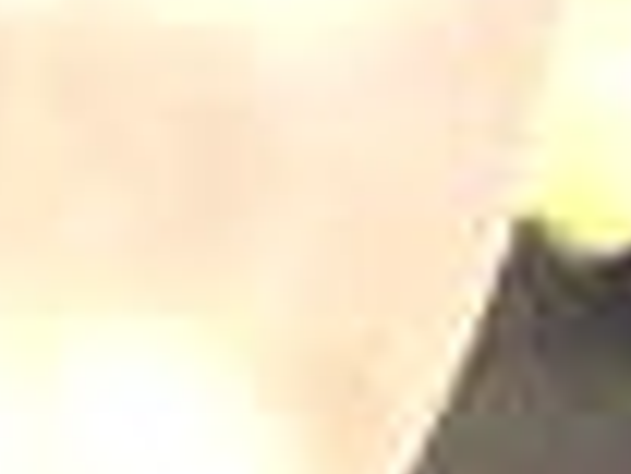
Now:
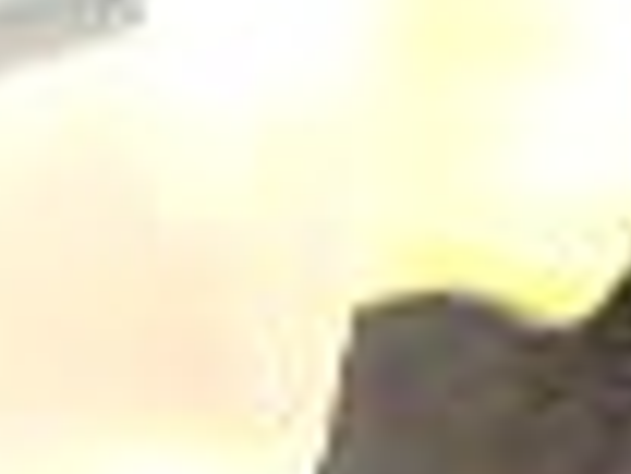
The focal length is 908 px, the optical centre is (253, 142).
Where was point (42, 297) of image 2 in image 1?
[235, 142]
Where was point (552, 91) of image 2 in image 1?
out of view
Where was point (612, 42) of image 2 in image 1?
out of view
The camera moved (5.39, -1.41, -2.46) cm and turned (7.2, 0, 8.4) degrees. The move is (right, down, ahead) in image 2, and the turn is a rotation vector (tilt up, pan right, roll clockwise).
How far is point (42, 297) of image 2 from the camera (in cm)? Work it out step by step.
Same point in image 1: (235, 142)
Lens distortion: small
Corrected for the turn = (235, 142) rotated by (-7.2, 0, -8.4) degrees = (243, 259)
Parallax in x = 243 - 42 = 201 px
Pixels from centre = 243 - 253 = -10 px
Depth = (focal length · move right - pixels from centre · move ahead) / parallax = (908 · 5.39 - (-10) · (-2.46)) / 201 = (4894.12 - 24.6) / 201 = 4869.52 / 201 = 24.2 cm
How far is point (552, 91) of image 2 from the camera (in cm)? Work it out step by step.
Same point in image 1: out of view, so can't triangulate
Depth ≈ 80.1 cm
